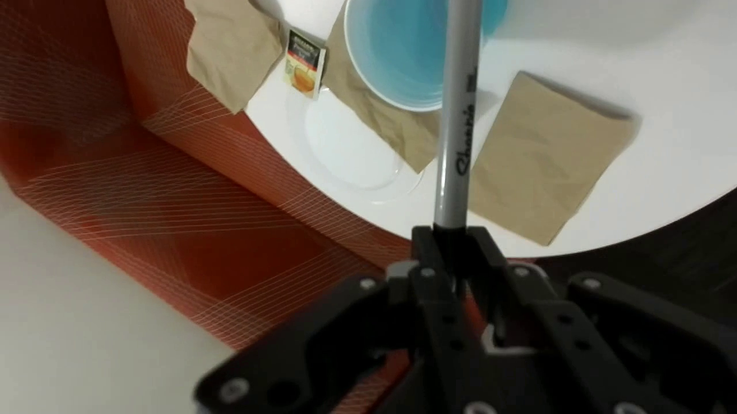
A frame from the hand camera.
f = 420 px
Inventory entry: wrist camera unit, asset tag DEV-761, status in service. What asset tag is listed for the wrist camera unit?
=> DEV-761
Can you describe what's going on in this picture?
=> A black gripper is holding a grey Sharpie marker above a round white table. On the table are brown napkins, a blue cup, a clear round lid-like item and a small packet. Beside the table is a reddish-orange surface patterned with thin pale lines.
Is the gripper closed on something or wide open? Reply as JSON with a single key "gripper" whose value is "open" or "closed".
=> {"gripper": "closed"}
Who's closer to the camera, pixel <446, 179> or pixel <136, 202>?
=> pixel <446, 179>
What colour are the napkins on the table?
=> The napkins are brown.
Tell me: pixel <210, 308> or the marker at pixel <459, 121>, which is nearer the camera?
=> the marker at pixel <459, 121>
